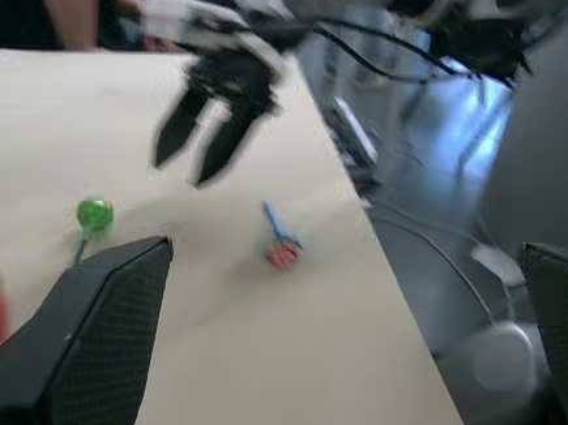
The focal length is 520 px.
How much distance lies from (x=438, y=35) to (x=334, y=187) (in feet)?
0.522

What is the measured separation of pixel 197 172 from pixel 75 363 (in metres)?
0.325

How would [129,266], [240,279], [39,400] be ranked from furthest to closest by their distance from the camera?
[240,279] → [129,266] → [39,400]

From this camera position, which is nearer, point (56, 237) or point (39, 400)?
point (39, 400)

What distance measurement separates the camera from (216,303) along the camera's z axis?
0.357 metres

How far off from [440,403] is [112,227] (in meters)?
0.275

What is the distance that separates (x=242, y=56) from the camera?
37.4cm

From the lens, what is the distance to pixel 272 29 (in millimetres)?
382

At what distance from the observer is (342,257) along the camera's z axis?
1.308 ft

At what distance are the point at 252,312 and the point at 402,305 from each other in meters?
0.105

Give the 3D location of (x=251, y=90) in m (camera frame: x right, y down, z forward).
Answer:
(-0.023, -0.086, 0.368)

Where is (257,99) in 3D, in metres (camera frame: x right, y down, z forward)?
(-0.018, -0.080, 0.371)

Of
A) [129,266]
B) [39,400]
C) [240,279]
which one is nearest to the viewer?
[39,400]

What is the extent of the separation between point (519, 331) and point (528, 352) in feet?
0.082

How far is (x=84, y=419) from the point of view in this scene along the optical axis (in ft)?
0.213

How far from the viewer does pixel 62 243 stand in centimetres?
40.2

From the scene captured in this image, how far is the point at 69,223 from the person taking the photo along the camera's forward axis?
421 millimetres

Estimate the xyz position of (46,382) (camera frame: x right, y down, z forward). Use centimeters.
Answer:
(-2.7, 1.9, 5.9)

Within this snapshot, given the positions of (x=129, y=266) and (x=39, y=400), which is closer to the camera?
(x=39, y=400)

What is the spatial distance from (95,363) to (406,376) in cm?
27.9

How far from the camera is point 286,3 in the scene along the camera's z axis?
0.407 m

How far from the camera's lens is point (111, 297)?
7.4 centimetres

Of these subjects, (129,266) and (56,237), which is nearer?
(129,266)
